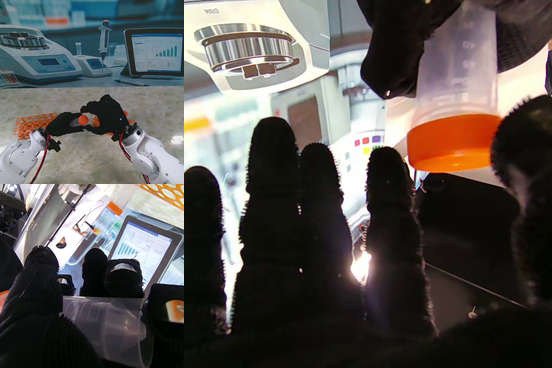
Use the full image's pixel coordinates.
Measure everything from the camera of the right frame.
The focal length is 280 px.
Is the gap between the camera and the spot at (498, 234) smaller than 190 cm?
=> no
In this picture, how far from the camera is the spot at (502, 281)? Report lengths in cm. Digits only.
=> 336.2
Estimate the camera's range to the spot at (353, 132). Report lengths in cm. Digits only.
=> 127.5
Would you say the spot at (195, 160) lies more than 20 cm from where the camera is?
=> yes
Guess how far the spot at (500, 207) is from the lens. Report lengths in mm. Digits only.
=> 3734
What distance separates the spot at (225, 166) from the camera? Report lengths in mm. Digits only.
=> 648
